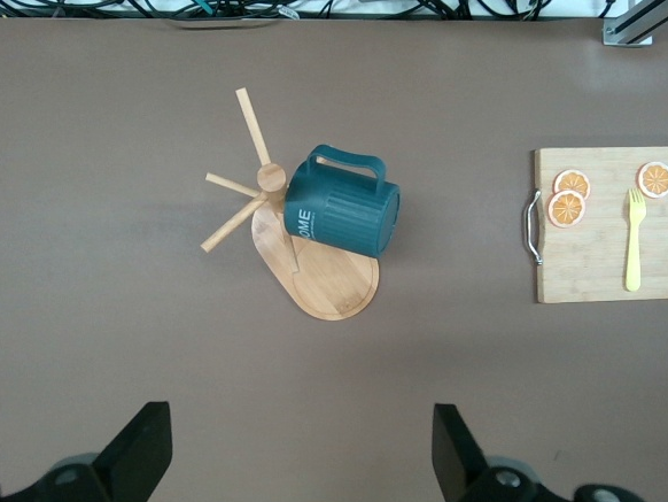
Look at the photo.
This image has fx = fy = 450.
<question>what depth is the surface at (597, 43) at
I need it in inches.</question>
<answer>About 28.0 inches</answer>
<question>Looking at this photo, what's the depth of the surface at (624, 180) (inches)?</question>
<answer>About 27.4 inches</answer>
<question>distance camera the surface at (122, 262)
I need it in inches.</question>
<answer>About 25.4 inches</answer>
